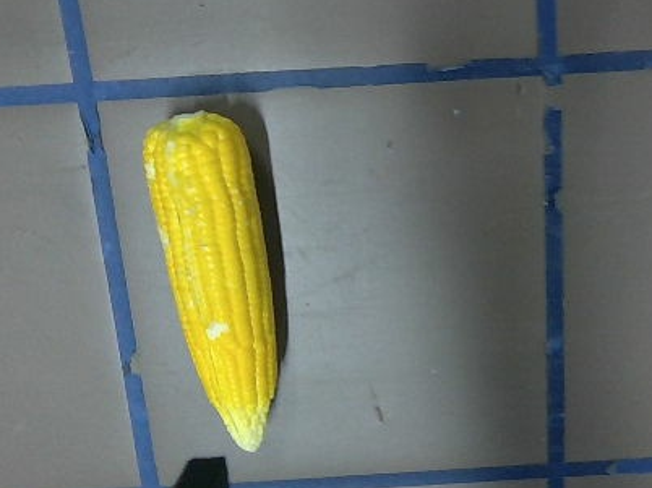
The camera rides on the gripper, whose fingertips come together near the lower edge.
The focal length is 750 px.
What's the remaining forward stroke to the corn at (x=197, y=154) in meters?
0.177 m
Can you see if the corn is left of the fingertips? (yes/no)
yes
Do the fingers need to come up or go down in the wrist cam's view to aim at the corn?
up
